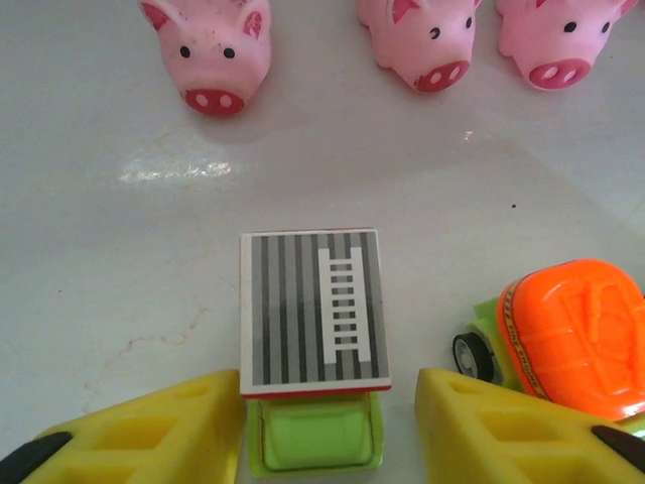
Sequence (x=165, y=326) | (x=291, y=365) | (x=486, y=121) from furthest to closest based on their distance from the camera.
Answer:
1. (x=486, y=121)
2. (x=165, y=326)
3. (x=291, y=365)

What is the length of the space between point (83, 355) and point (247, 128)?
0.251 feet

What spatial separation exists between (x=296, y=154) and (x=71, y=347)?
7.9cm

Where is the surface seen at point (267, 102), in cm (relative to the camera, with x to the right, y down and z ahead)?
(-1.7, -4.4, 12.4)

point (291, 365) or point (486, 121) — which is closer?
point (291, 365)

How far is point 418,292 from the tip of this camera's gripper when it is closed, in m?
0.036

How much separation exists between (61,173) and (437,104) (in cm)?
11.6

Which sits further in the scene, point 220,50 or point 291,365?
point 220,50

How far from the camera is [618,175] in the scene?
0.124 meters

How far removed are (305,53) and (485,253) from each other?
0.086 meters

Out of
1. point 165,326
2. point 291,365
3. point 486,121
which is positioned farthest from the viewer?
point 486,121

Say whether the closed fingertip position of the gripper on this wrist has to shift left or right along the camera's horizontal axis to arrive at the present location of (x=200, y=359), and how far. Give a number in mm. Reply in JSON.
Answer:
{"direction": "left", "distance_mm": 33}

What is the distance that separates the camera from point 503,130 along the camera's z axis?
0.414 feet

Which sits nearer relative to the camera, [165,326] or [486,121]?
[165,326]

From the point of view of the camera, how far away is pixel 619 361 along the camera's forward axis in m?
0.070

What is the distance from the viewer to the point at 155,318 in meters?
0.102

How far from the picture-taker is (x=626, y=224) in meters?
0.119

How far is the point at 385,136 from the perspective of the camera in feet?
0.403

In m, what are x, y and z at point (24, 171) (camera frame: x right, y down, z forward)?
(-0.086, -0.020, 0.113)

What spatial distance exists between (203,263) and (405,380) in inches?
2.43

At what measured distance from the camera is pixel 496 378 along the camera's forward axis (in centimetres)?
9.1

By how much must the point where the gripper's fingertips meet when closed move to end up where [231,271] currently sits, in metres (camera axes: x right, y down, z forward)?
(-0.026, -0.027, 0.014)

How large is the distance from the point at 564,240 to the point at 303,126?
0.085 metres

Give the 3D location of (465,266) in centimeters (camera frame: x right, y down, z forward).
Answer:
(4.0, 0.7, 11.2)

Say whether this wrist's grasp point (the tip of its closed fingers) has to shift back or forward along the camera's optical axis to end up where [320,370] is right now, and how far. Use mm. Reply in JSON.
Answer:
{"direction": "back", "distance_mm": 27}

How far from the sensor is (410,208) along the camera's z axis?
116 millimetres

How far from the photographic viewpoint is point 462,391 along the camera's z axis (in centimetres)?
7.9
